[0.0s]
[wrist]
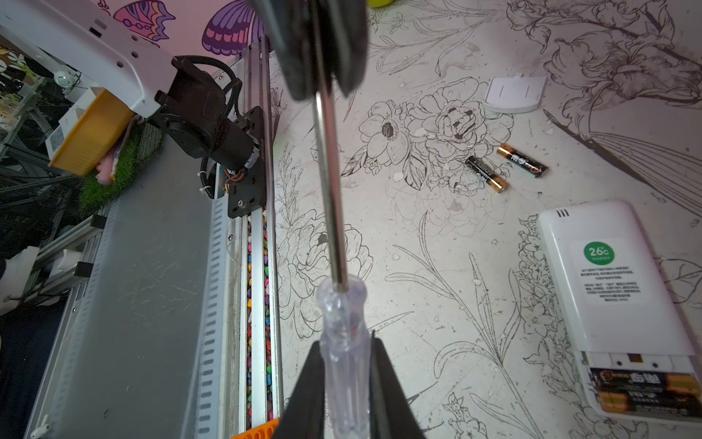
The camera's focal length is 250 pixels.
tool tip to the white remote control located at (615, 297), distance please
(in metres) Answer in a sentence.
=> I estimate 0.19 meters.
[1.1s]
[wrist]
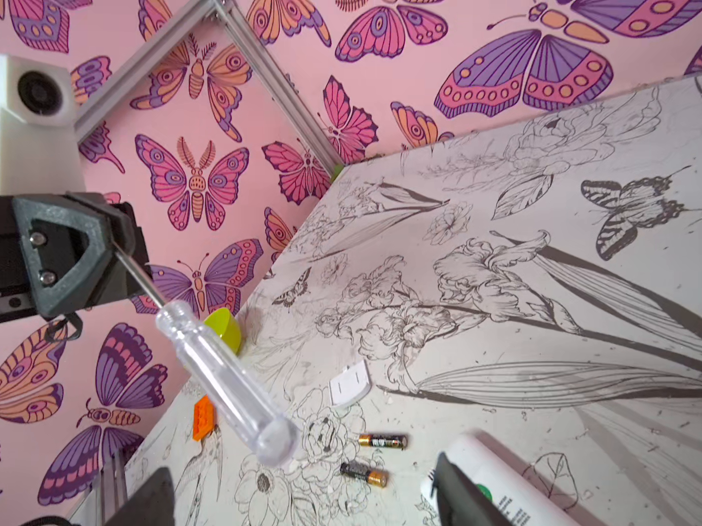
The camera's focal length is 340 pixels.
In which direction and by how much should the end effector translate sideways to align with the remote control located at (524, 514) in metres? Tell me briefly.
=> Looks like 0.13 meters to the right.
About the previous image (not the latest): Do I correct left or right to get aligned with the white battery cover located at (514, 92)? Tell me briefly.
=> Looks like right.
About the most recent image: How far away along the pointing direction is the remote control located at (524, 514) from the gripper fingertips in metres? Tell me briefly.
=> Roughly 0.06 meters ahead of the tips.
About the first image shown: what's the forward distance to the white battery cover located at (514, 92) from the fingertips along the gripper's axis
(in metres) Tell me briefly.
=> Roughly 0.22 meters.
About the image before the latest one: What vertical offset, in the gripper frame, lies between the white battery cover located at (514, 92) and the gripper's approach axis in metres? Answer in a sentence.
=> Offset is 0.08 meters up.
